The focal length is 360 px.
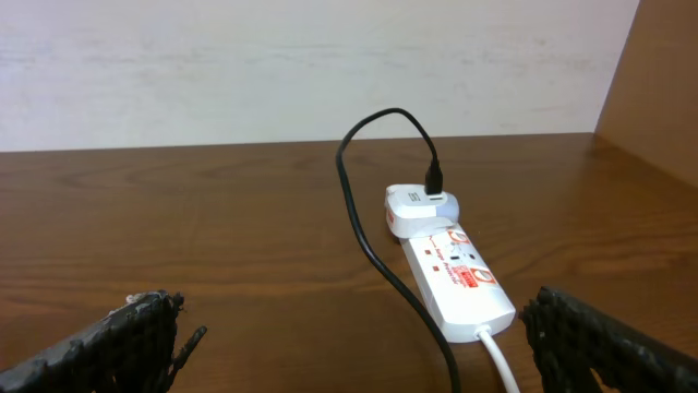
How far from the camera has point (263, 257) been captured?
0.36 m

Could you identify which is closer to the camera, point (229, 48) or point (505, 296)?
point (505, 296)

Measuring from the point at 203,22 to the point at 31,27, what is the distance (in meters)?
0.23

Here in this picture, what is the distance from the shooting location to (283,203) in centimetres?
45.0

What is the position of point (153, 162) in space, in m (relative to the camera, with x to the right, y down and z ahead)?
(-0.301, -0.051, 0.551)

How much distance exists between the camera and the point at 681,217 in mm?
437

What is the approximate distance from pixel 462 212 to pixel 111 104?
1.806ft

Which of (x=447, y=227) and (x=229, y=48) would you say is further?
(x=229, y=48)

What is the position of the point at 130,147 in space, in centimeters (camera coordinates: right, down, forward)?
(-36.3, -7.9, 59.2)

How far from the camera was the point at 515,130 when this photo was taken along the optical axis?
666 mm

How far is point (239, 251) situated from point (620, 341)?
0.35 m

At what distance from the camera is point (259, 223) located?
1.356ft

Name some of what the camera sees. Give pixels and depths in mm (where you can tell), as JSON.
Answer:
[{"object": "white adapter", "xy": [420, 207], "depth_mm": 345}, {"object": "white cord", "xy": [501, 360]}]

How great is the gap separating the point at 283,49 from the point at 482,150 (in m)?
0.36

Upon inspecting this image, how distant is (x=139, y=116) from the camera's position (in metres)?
0.57

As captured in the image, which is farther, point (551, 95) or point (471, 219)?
point (551, 95)

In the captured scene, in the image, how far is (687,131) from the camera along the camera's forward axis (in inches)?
20.12

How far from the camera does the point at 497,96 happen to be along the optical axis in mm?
627
